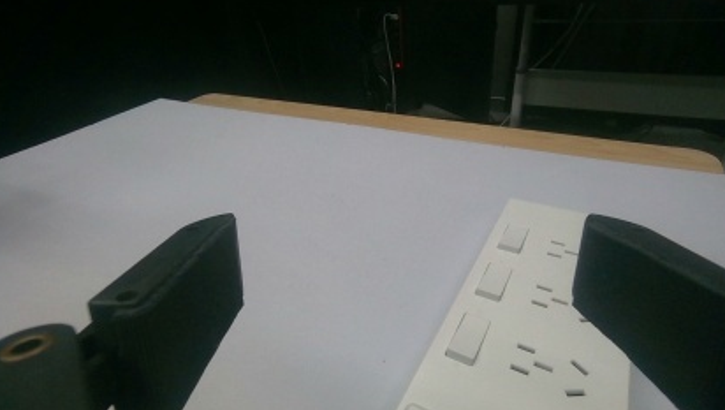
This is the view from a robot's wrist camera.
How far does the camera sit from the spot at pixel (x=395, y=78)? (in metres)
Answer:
2.119
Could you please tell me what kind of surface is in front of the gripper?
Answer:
A table with a white covering
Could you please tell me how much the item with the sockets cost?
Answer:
I'm sorry, but I can't tell its price from the photo.
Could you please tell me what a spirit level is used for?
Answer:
Checking whether a surface is level or upright
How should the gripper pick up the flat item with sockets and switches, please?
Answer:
Please grip it gently by its long side edges, keeping clear of the switches and socket openings.
